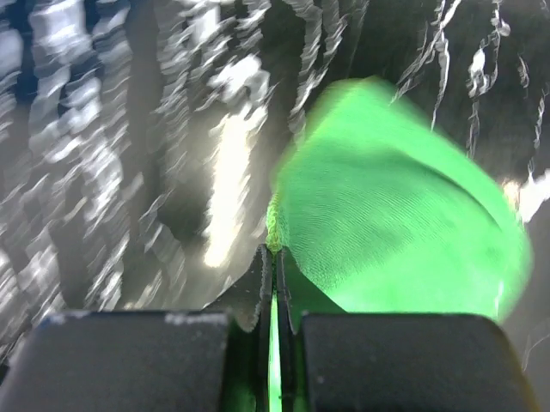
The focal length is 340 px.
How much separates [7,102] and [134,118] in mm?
114

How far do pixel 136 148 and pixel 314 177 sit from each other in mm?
141

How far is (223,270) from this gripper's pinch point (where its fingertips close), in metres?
0.13

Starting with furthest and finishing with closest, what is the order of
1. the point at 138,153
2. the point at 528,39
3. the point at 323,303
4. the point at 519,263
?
1. the point at 138,153
2. the point at 519,263
3. the point at 528,39
4. the point at 323,303

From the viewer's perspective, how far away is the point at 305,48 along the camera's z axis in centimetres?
20.7

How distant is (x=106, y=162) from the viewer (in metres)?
0.26

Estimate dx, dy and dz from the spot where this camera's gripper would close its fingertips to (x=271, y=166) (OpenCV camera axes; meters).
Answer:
(-0.003, -0.049, 0.084)

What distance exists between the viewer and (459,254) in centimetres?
20.5

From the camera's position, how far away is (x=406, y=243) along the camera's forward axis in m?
0.20

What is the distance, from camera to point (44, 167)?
0.28 metres

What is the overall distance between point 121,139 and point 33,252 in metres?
0.15

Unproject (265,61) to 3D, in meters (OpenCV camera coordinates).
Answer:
(-0.008, -0.095, 0.214)

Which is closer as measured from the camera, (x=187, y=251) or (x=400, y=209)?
(x=400, y=209)

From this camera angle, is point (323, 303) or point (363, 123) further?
point (363, 123)

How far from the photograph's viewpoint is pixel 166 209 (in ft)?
0.86

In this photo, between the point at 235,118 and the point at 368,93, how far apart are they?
3.47 inches

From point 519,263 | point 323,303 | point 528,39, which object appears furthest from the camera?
point 519,263

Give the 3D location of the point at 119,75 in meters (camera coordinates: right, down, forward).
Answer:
(-0.114, -0.096, 0.238)

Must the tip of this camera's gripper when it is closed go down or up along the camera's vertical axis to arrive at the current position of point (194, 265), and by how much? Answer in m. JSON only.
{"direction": "down", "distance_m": 0.026}

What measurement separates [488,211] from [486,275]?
0.04 m

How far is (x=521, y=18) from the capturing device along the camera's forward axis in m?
0.18

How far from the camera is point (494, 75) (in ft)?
0.62

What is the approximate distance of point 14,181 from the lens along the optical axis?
0.938 ft

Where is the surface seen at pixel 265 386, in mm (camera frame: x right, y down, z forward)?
(-3, 36, 68)

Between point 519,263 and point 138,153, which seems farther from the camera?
point 138,153

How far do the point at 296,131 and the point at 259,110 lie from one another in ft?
0.10

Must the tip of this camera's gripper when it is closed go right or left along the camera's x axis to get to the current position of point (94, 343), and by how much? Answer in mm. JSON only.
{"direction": "left", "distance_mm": 16}
